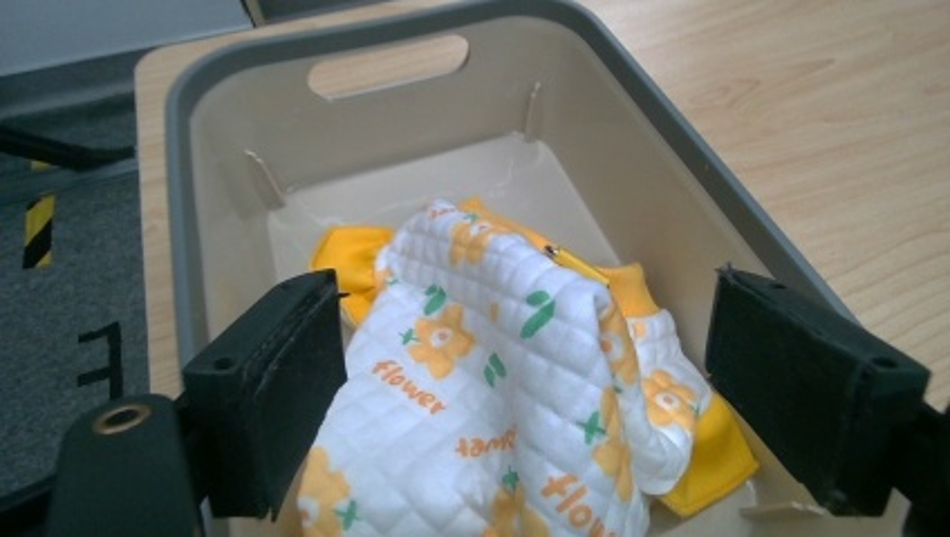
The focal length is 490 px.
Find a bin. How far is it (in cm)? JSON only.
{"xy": [538, 128], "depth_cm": 29.6}
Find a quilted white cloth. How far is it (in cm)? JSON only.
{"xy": [518, 401], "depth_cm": 13.8}
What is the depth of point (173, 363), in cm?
22.8
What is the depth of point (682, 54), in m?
0.361
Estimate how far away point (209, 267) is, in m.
0.170
